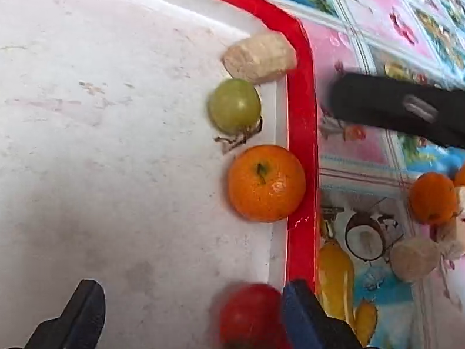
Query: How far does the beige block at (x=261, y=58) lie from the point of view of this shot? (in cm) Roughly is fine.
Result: 19 cm
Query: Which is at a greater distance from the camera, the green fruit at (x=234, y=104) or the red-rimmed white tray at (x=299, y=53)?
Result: the red-rimmed white tray
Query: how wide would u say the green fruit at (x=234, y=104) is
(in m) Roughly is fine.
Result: 0.03 m
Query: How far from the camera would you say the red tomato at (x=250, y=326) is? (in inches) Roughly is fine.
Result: 5 in
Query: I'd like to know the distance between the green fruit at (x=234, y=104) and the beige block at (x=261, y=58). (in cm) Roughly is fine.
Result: 4 cm
